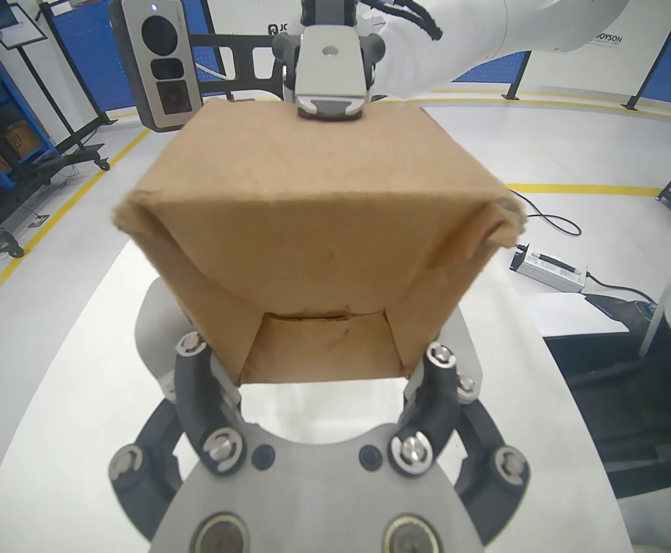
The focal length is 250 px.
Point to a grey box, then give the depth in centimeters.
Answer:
(548, 271), 98.9 centimeters

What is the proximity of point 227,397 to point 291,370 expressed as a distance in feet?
0.098

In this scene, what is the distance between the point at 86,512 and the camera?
19.2cm

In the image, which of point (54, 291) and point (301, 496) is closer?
point (301, 496)

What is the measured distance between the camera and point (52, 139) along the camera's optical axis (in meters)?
2.086

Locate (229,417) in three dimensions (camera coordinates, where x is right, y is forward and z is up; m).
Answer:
(-0.025, 0.067, -0.037)

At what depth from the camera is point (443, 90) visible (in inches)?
101.41

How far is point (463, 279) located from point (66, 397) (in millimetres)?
394

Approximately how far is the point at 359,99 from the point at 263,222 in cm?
5.4

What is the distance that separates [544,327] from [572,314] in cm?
9.3

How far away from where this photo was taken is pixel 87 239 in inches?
53.73

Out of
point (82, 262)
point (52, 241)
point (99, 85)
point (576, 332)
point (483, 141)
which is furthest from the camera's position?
point (99, 85)

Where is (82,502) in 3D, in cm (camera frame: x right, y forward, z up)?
(-21.4, 19.6, -20.0)

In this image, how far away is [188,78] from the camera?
5.43 inches

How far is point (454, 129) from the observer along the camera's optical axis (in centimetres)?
202.6

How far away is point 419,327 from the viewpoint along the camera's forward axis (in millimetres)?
79

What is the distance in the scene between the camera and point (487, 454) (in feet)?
0.215

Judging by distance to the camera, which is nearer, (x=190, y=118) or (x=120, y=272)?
(x=190, y=118)
